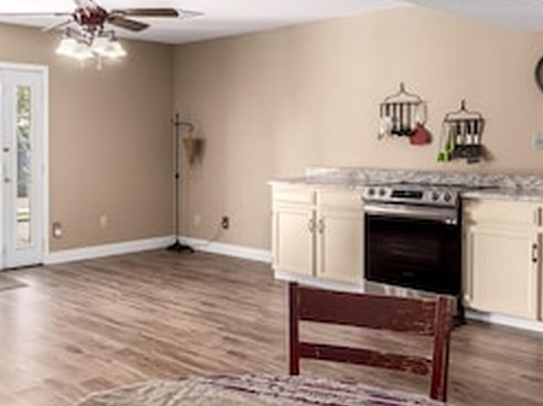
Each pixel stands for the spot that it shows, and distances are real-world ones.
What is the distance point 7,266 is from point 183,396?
543cm

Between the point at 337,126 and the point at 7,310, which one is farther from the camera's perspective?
the point at 337,126

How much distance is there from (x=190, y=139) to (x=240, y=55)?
1.17 m

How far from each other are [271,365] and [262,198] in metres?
3.37

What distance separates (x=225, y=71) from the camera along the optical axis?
737 cm

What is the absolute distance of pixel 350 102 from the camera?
636 cm

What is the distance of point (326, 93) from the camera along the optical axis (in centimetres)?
652

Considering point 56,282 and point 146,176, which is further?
point 146,176

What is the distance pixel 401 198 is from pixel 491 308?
987 mm

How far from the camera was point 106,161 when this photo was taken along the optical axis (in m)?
7.23

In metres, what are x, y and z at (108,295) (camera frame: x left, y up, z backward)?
(1.39, -0.77, -5.54)

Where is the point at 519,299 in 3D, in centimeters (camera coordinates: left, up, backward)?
(-167, -64, -497)

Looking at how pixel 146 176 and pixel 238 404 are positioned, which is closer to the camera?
pixel 238 404

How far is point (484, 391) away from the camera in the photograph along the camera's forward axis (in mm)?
3833

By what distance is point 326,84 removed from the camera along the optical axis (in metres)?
6.52

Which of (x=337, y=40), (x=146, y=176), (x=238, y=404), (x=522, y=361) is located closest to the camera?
(x=238, y=404)

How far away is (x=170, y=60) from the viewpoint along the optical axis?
25.7ft

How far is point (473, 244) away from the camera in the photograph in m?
5.13

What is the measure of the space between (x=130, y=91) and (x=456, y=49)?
3.58 metres

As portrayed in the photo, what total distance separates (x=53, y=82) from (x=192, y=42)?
179cm

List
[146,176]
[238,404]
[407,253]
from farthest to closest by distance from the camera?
[146,176] → [407,253] → [238,404]

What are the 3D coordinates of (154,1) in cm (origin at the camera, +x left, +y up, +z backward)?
(100, 172, -541)

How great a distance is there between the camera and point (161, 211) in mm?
7889
